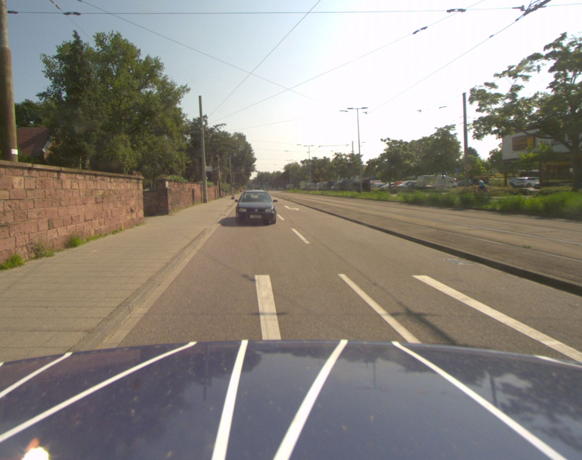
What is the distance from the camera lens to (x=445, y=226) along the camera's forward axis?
12004 mm

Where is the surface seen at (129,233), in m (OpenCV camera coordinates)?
(-5.71, 0.15, 9.63)

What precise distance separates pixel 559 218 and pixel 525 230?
3.02m

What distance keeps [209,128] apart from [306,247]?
43.5 m

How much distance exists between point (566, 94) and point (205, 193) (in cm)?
2838

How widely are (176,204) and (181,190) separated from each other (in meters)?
1.99

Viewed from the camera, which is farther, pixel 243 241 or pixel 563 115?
pixel 563 115

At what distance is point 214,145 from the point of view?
39862 mm

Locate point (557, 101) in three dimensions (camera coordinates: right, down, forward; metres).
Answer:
(19.48, -9.72, 24.27)

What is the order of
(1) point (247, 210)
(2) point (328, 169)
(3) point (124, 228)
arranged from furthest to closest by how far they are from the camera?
(2) point (328, 169), (1) point (247, 210), (3) point (124, 228)

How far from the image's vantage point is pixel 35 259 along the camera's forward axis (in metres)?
5.37

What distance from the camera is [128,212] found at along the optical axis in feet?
32.5

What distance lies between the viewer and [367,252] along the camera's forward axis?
318 inches

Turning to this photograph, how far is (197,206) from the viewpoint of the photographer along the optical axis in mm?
23292

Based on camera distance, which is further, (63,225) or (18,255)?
(63,225)

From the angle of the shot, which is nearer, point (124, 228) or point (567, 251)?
point (567, 251)

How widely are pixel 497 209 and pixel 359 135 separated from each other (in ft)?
67.6

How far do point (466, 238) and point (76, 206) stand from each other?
10.9 m

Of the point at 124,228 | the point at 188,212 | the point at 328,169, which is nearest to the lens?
the point at 124,228

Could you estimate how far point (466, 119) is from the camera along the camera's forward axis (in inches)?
1256

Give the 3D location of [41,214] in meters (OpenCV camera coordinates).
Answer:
(-5.37, -0.30, 5.53)

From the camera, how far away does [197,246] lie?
794 centimetres

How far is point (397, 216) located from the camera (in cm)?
1567
